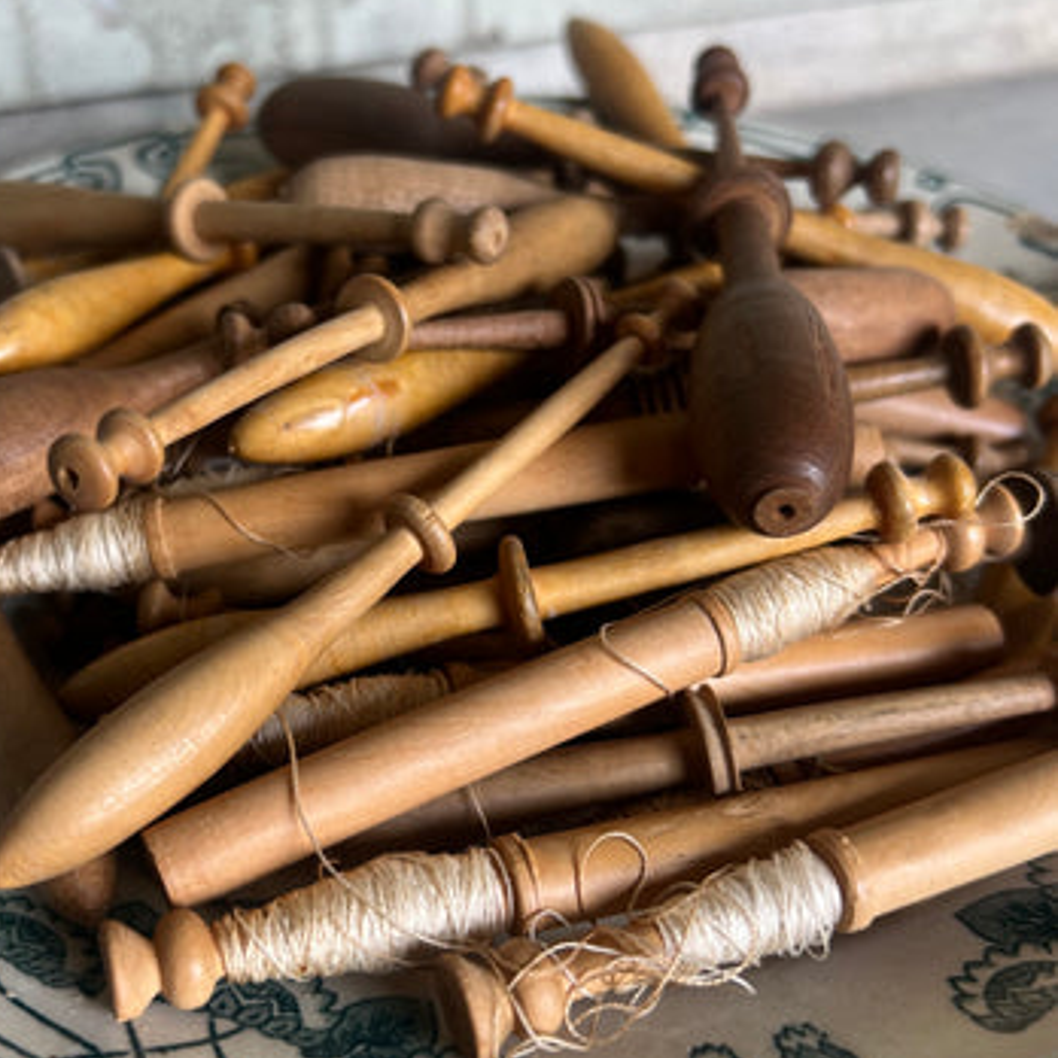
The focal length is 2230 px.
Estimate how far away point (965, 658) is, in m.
0.26
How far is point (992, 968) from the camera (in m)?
0.23
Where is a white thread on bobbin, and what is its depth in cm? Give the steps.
Location: (685, 947)
Edges: (518, 1019), (834, 880)
Apparent span = sqrt((834 - 518)^2 + (1019 - 880)^2) = 345 px
Real span ≈ 3.5 cm
Depth = focal length * real span / apparent span = 2230 * 3.5 / 345 = 22.6 cm
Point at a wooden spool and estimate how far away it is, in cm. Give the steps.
Location: (512, 904)
Edges: (110, 986), (1041, 749)
Apparent span = sqrt((1041 - 110)^2 + (986 - 749)^2) = 961 px
Real span ≈ 9.8 cm
Depth = focal length * real span / apparent span = 2230 * 9.8 / 961 = 22.7 cm
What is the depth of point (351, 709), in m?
0.24
